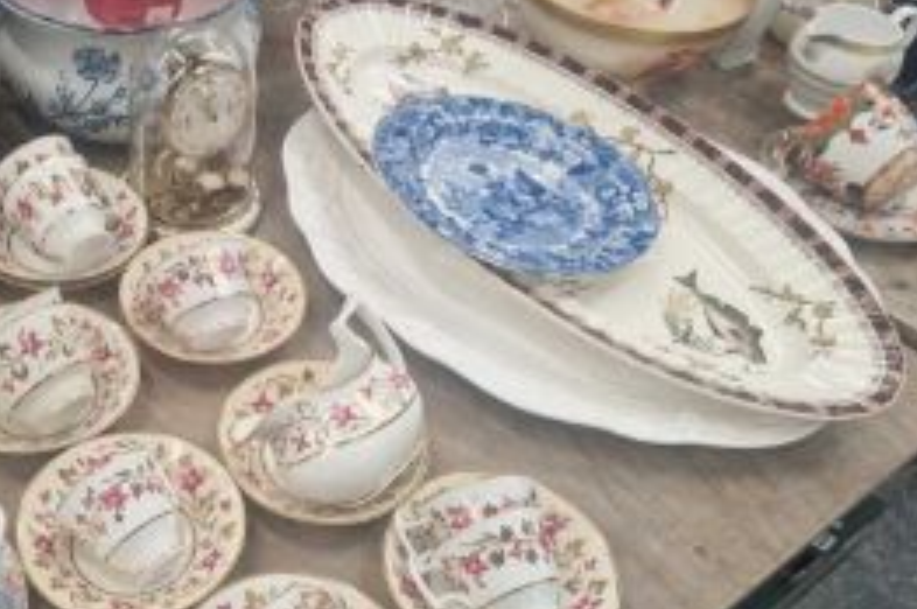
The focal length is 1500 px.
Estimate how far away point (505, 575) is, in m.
0.829
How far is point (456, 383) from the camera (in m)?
0.982
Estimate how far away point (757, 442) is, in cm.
93.5
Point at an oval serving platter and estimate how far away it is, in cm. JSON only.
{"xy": [712, 236], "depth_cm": 106.8}
